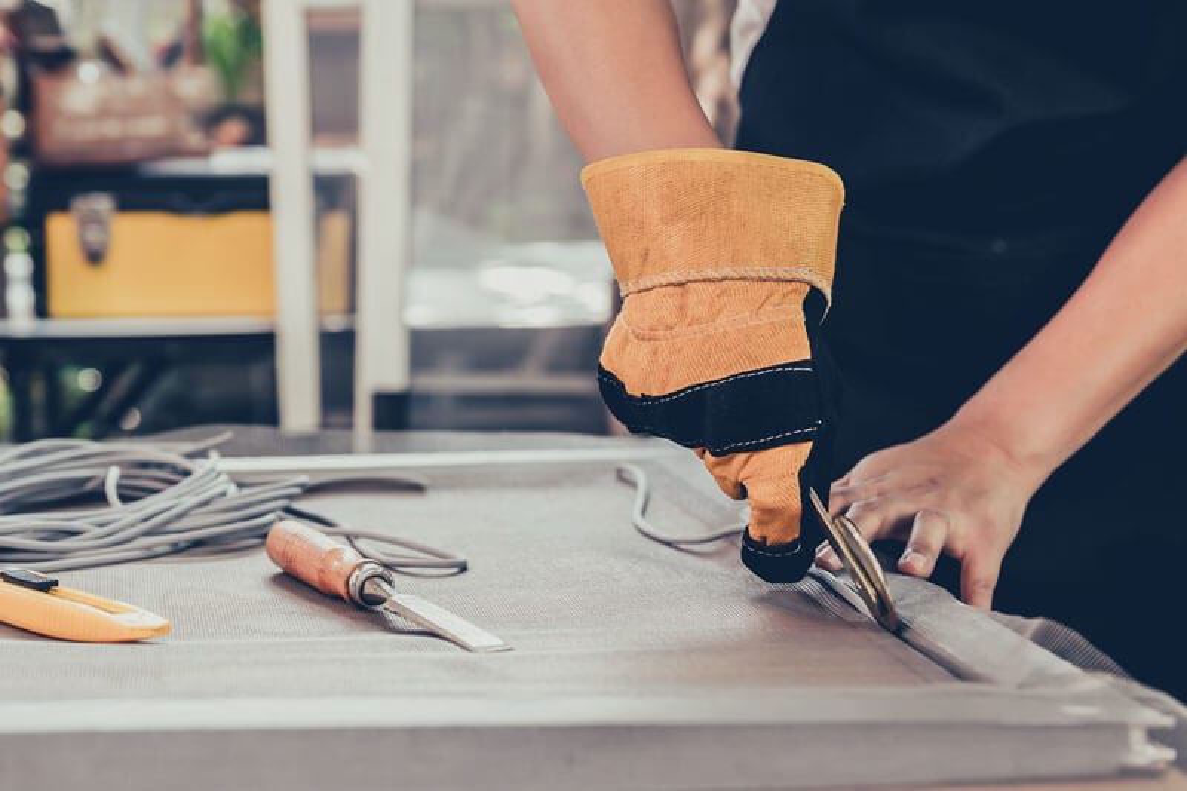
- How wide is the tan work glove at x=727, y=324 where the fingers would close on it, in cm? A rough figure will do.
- 11 centimeters
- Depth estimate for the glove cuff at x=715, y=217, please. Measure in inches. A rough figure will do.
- 34 inches
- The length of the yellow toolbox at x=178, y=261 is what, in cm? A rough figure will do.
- 44 centimeters
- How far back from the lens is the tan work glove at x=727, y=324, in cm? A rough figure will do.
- 87 centimeters
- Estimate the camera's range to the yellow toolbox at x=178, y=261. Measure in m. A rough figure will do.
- 2.68 meters
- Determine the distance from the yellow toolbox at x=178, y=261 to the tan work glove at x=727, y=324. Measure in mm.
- 1942 millimeters
